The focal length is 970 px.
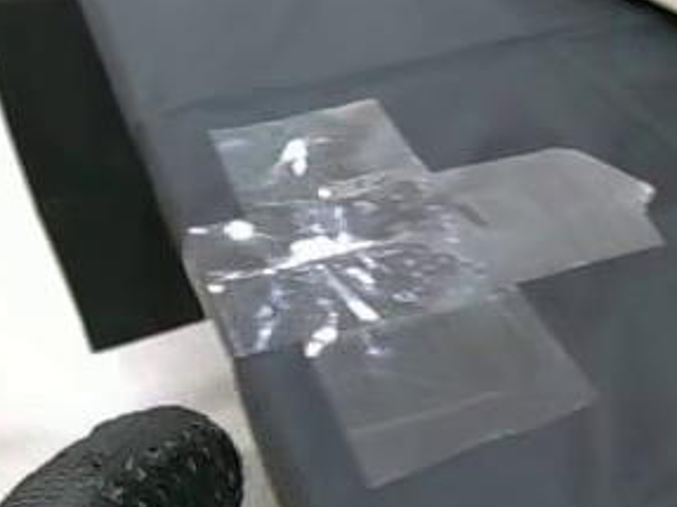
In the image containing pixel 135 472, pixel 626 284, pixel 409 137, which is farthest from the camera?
pixel 409 137

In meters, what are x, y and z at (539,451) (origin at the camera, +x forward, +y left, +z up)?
(0.193, -0.041, -0.041)

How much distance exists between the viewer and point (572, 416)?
0.657ft

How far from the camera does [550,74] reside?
32.4 centimetres

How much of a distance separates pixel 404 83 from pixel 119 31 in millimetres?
114

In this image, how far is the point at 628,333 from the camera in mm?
220

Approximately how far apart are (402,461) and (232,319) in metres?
0.06

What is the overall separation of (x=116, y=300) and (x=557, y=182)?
784 millimetres

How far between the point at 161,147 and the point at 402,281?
102mm

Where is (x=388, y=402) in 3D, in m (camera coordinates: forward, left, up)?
(0.209, -0.011, -0.032)

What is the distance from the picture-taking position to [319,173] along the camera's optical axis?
0.938ft

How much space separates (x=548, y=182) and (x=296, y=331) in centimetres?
9.0

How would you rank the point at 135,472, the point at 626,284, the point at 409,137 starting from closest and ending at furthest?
1. the point at 135,472
2. the point at 626,284
3. the point at 409,137

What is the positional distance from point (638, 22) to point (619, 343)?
0.18m

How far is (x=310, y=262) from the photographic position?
25.3 cm

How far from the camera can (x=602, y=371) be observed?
8.28 inches

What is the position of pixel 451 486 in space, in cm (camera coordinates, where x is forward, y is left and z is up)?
(18.8, -2.2, -4.6)

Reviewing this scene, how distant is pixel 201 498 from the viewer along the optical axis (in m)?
0.09

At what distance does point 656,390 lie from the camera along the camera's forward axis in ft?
0.67

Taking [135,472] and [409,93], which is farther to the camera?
[409,93]

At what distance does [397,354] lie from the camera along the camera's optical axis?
0.22 meters

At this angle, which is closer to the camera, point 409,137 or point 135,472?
point 135,472
